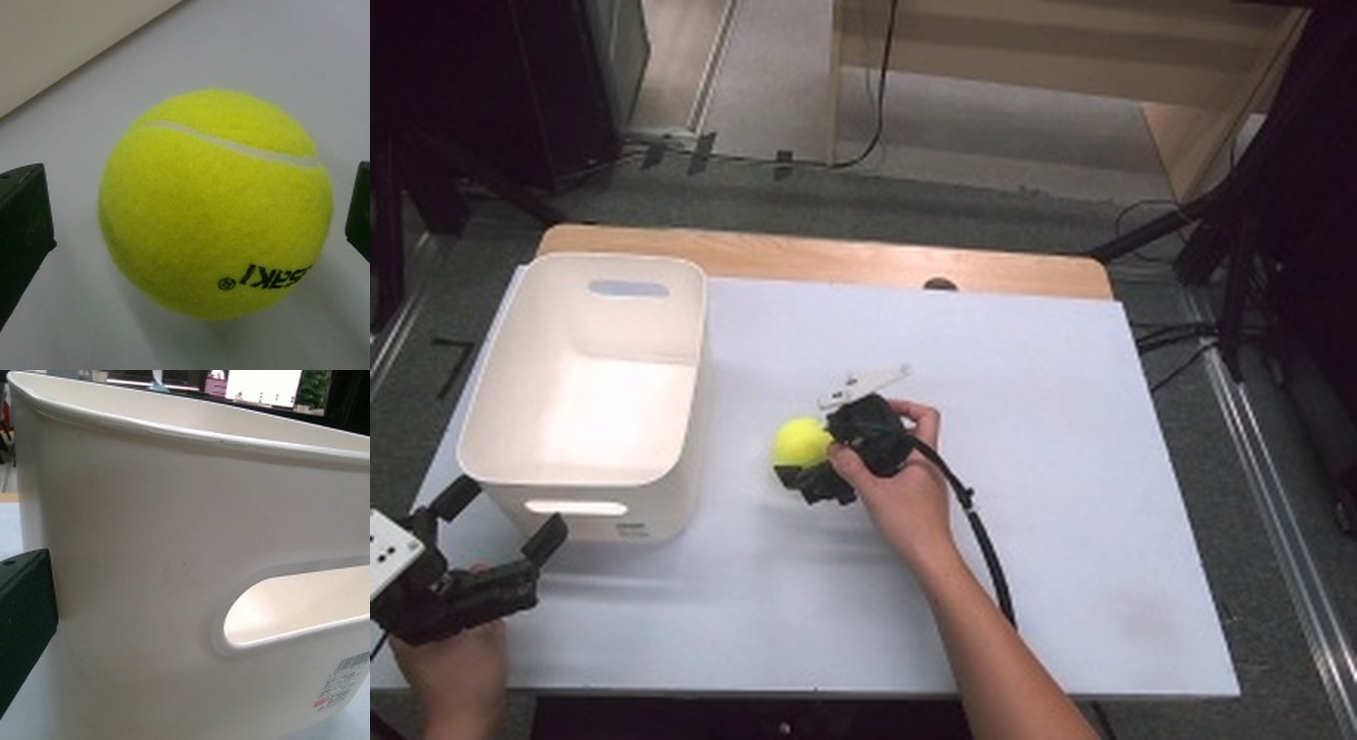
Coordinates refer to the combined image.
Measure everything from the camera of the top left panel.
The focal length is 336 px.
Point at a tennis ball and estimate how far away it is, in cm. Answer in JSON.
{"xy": [216, 201], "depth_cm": 7.3}
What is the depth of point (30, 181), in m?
0.084
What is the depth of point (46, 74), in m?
0.165
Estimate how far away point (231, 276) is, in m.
0.075
